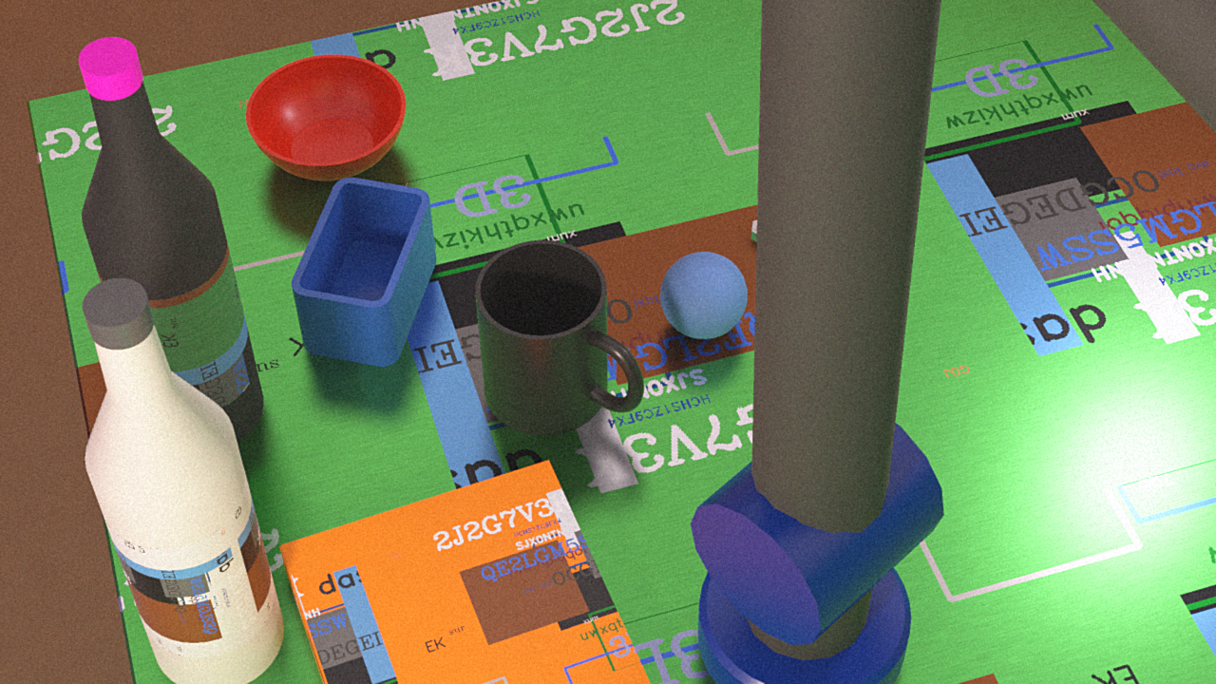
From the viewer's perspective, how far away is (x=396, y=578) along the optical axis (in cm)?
113.2

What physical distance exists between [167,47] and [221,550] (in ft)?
5.223

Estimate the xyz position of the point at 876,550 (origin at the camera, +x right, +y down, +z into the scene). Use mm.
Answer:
(139, 108, 1006)

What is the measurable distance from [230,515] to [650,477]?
0.980 ft

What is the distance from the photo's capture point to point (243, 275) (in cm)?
131.7

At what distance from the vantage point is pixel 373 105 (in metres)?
1.397

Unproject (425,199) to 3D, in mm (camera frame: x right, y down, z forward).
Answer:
(-120, -94, 1279)

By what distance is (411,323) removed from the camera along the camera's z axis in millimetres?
1287

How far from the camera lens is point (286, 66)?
4.548ft

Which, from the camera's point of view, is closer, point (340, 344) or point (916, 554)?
point (916, 554)

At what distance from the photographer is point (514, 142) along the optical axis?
139.5 cm

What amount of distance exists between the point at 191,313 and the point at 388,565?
18.5 cm

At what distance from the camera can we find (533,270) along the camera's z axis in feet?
4.011

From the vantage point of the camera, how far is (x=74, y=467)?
2074mm

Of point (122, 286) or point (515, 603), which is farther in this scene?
point (515, 603)

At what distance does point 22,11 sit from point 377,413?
59.47 inches

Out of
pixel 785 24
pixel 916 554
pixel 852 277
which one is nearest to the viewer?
pixel 785 24
